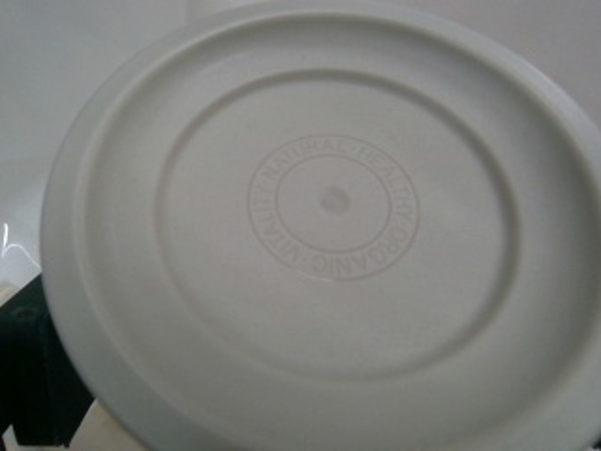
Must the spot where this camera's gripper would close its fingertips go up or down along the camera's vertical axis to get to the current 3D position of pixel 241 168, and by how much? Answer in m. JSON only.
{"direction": "up", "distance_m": 0.018}

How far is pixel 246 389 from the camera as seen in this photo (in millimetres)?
60

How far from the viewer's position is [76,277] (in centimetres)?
6.2

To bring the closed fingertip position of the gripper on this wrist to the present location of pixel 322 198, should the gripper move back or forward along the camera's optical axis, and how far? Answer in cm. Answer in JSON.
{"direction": "back", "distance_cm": 3.2}

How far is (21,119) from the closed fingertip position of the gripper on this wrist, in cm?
10.5

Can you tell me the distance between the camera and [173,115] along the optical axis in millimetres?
82

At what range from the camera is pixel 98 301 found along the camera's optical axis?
0.062 metres

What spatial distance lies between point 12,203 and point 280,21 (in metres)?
0.121

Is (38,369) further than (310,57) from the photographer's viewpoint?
No

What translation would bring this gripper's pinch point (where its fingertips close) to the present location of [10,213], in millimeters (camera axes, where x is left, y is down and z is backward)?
(109, -11, -31)

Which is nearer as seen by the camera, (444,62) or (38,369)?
(38,369)

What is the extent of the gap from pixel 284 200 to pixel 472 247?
0.119 ft

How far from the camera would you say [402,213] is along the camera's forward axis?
0.081 m

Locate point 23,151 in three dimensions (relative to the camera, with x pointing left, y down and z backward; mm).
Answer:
(98, -26, -137)

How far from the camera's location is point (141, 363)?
58 mm

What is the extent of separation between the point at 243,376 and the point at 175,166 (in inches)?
1.66

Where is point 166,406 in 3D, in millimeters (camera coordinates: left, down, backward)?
(19, 25, -55)

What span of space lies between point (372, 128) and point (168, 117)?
0.140ft

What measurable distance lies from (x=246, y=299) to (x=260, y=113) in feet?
0.133

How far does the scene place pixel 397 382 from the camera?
0.209 ft

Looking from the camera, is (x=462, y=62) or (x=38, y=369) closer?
(x=38, y=369)

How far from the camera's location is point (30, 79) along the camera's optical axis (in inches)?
5.00

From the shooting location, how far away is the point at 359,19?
0.090 metres

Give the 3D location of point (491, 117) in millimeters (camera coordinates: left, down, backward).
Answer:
(-40, -23, -88)
